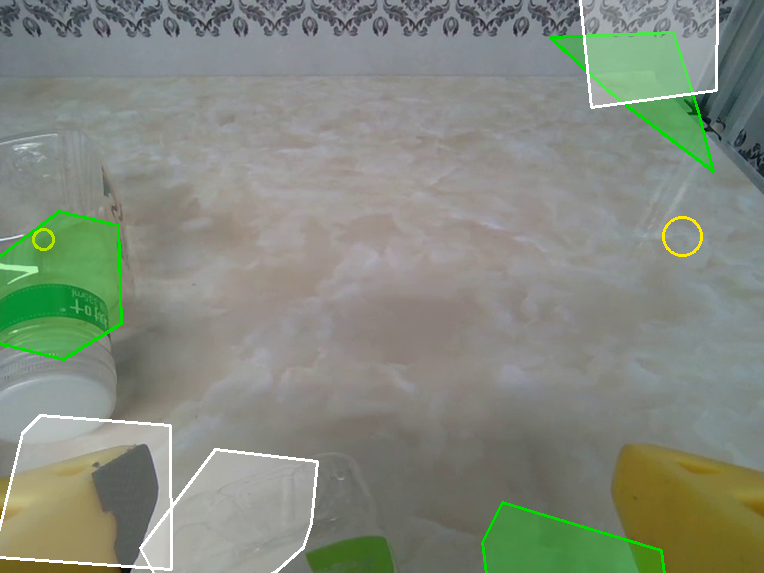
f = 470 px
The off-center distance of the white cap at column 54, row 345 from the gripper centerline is 4.5 in left.
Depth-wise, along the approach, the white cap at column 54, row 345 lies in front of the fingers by 2.8 in.
